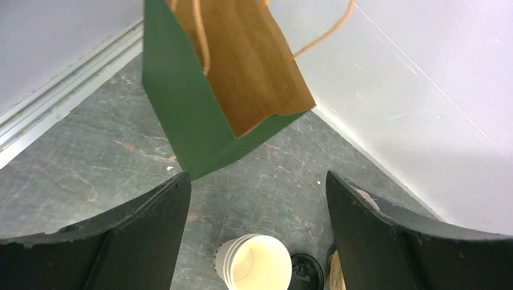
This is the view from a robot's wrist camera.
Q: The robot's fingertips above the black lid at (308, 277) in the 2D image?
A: yes
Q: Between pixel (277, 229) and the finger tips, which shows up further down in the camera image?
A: pixel (277, 229)
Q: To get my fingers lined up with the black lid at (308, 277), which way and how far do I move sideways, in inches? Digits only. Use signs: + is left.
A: -3.8
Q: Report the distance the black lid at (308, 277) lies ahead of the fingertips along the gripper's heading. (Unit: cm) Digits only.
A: 4.2
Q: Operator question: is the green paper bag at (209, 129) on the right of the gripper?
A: no
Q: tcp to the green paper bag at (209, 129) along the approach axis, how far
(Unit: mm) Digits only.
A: 120
